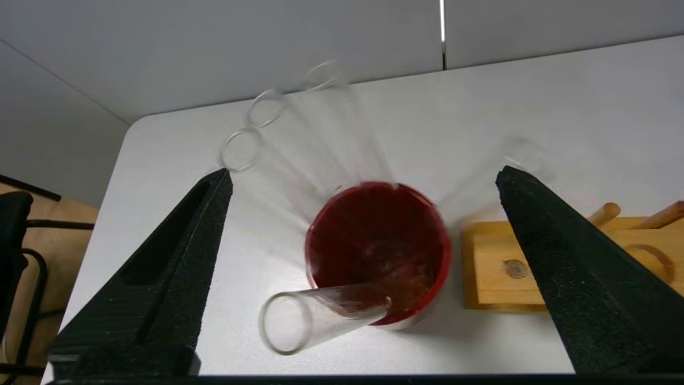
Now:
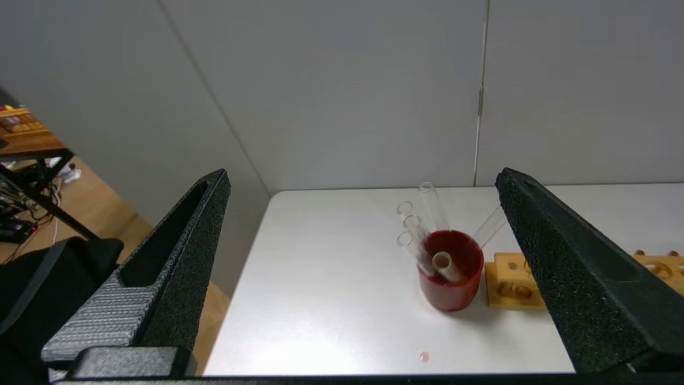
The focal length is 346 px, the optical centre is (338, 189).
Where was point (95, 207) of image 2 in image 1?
hidden
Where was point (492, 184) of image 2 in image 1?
[477, 63]
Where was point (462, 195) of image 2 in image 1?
[421, 89]
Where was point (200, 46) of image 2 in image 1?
out of view
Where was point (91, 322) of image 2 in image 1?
on the gripper
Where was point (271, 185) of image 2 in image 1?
[121, 112]
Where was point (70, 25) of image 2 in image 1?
out of view
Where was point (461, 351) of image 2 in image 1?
out of view
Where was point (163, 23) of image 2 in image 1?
out of view
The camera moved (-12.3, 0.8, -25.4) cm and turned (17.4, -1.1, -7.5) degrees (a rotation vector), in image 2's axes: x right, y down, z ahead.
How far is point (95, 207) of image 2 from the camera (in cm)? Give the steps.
In image 1: hidden, so can't triangulate
Estimated depth ≈ 236.5 cm
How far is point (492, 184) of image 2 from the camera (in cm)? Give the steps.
In image 1: (477, 63)
Lens distortion: small
Without the rotation = (477, 63) rotated by (-17.4, 1.1, 7.5) degrees = (485, 191)
Disparity in x = 485 − 492 = -7 px, too small to triangulate
Estimated depth ≈ 59.0 cm
